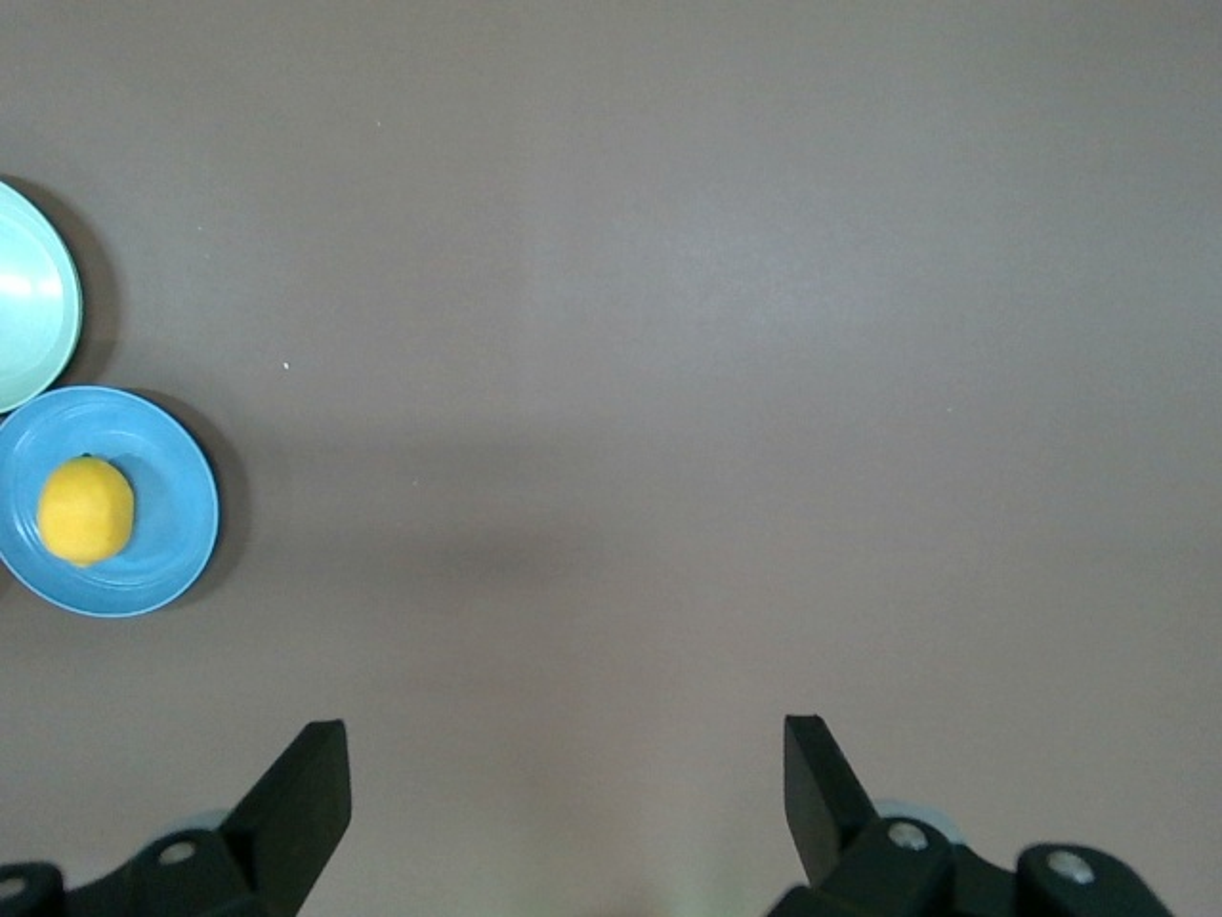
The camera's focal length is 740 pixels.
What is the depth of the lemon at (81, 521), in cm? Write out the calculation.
Real span ≈ 8.2 cm
Opposite edges: (63, 559), (110, 465)
Span in pixels = √((110 - 63)² + (559 - 465)²) = 105 px
Distance from the camera = focal length × real span / span in pixels = 740 × 8.2 / 105 = 57.8 cm
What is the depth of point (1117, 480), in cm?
62.7
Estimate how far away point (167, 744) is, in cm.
67.7
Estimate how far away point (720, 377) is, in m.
0.616
